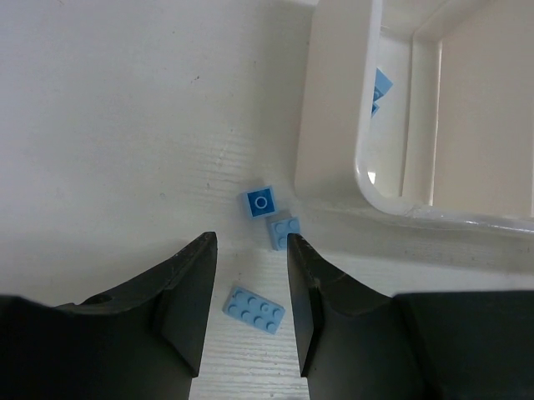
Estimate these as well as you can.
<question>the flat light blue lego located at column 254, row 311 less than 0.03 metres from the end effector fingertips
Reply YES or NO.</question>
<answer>NO.</answer>
